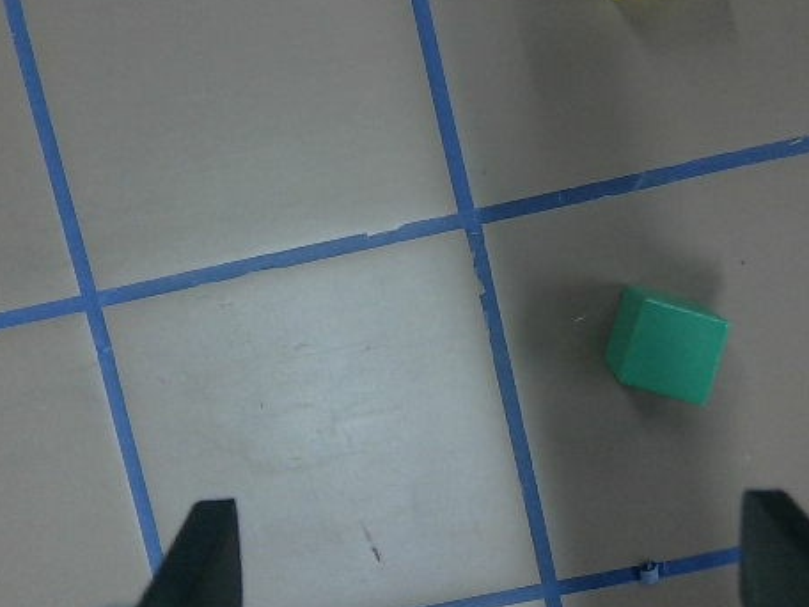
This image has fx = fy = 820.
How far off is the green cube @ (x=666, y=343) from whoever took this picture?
I'd say 0.454 m.
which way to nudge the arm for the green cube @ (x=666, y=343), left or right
The answer is right.
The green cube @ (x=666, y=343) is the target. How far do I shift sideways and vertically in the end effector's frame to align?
It's 0.123 m to the right and 0.043 m down in the gripper's frame.
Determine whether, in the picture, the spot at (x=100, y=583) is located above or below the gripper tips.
In the picture, the spot at (x=100, y=583) is below the gripper tips.
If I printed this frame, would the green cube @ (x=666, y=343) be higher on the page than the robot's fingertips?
Yes.
